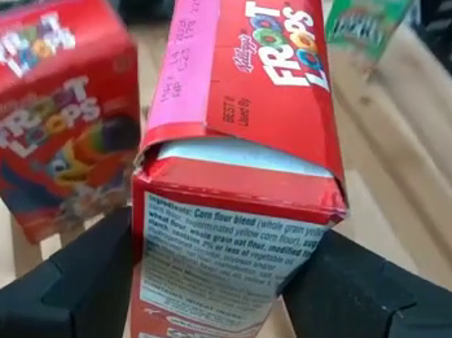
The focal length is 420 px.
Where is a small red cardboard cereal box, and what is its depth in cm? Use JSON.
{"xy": [238, 174], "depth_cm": 7.3}
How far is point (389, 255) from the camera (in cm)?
23.4
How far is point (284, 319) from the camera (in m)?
0.219
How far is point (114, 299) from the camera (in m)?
0.079
